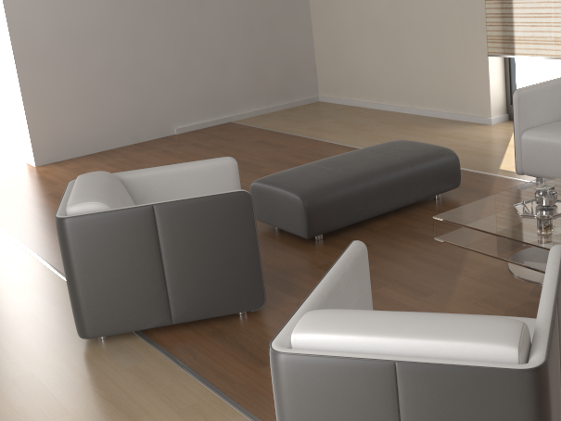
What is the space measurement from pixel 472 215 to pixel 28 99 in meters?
5.04

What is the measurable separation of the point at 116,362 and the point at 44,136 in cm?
464

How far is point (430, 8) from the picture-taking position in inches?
305

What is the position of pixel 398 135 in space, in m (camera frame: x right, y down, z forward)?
(1.08, -0.68, 7.47)

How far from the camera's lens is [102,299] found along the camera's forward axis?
391 cm

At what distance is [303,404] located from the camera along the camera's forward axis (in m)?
2.28

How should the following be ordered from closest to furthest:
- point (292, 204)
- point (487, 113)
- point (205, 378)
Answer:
point (205, 378) → point (292, 204) → point (487, 113)

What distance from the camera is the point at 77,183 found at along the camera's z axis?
4.21 m

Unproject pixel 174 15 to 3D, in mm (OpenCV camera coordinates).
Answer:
(-1092, -2017, 8461)

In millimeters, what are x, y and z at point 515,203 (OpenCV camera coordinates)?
(1249, -37, 4336)

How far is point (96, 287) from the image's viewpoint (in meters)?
3.89

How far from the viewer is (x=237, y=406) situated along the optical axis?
10.8 feet

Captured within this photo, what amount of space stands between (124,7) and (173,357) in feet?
17.2

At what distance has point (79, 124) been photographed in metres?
8.13

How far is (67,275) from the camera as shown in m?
3.88

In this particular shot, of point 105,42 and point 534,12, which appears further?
point 105,42

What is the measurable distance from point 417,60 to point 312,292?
5.86 meters

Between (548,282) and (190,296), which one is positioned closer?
(548,282)

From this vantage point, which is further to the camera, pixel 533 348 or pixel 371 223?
pixel 371 223

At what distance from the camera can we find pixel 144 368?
3719mm

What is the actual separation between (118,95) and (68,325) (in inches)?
174

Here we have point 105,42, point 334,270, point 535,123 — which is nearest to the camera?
point 334,270

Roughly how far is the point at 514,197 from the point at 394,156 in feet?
3.69
